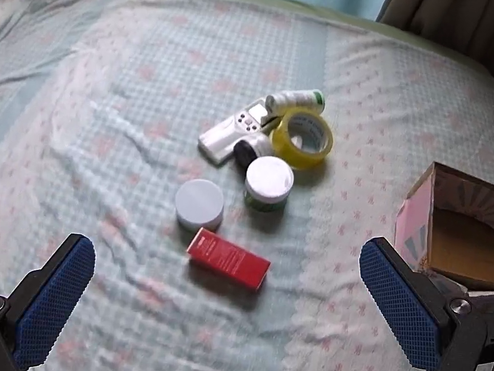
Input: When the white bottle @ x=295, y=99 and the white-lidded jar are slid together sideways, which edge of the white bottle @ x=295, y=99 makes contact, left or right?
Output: Left.
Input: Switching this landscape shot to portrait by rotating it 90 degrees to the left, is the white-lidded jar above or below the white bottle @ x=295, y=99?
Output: Below.
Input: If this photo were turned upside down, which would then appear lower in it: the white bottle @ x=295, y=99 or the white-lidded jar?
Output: The white bottle.
